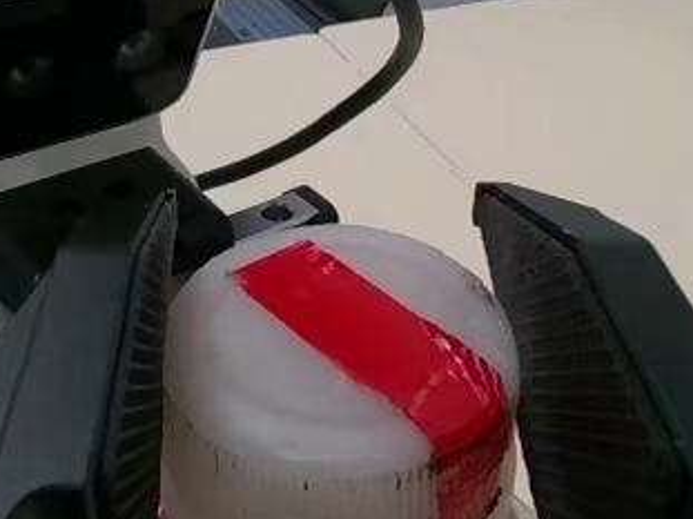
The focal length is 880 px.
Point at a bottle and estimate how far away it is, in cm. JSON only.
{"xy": [342, 457], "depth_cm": 7.7}
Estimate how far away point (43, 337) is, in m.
0.07
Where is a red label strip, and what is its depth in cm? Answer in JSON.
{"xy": [366, 333], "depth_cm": 8.0}
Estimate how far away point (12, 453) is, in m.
0.06
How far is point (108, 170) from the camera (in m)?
0.16
